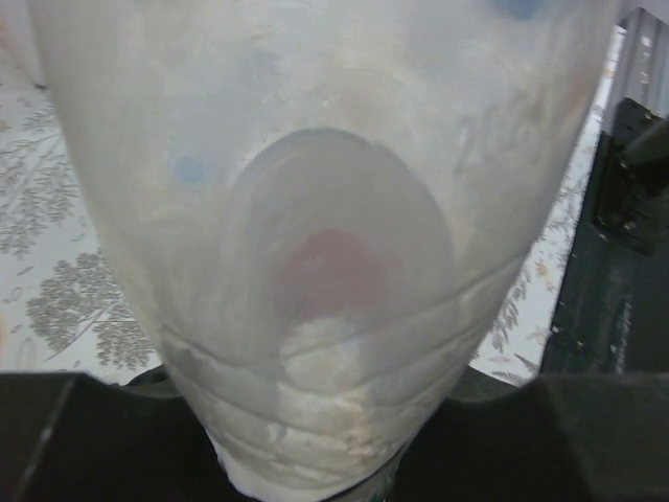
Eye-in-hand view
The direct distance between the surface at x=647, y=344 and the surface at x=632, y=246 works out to 9.9 cm.
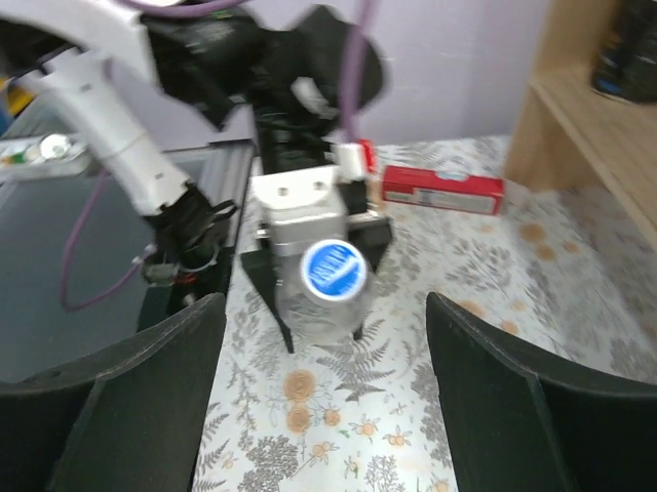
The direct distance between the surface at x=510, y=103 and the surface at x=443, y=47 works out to 18.4 cm.
